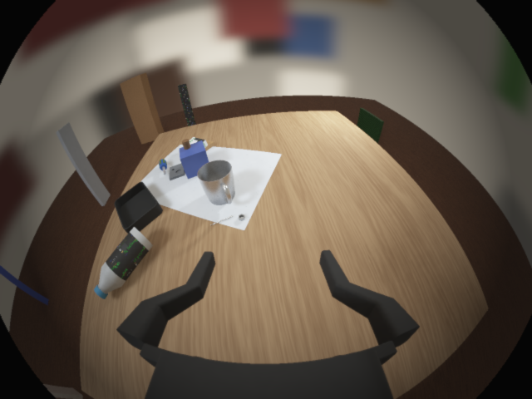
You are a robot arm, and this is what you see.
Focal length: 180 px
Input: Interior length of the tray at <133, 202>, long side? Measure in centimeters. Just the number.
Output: 14.5
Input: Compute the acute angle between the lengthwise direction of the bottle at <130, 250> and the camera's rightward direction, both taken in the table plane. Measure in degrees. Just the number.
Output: 64
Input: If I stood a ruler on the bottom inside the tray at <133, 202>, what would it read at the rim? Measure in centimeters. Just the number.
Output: 2.7
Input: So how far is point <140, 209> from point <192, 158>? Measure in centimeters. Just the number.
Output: 20.1
